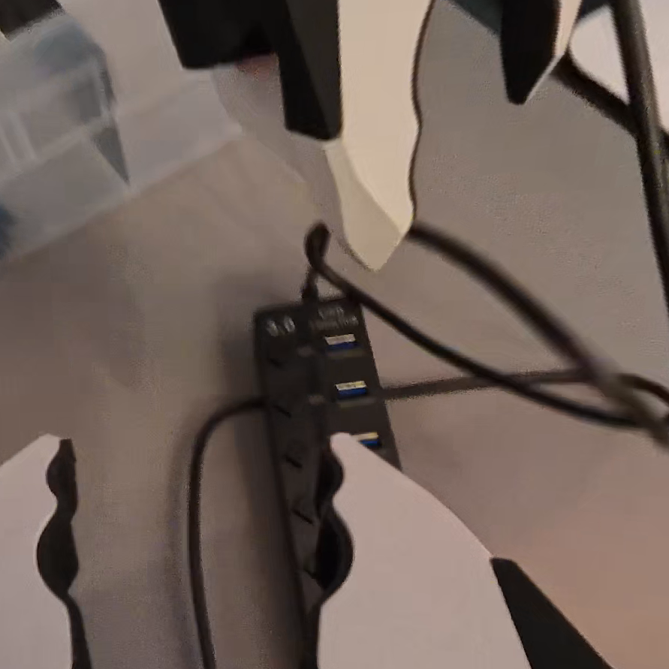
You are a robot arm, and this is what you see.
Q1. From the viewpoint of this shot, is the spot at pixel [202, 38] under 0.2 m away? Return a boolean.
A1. true

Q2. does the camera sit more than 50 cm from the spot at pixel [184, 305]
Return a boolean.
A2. false

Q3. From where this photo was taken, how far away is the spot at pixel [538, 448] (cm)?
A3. 27.1 cm

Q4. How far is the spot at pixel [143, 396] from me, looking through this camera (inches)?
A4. 10.5 in

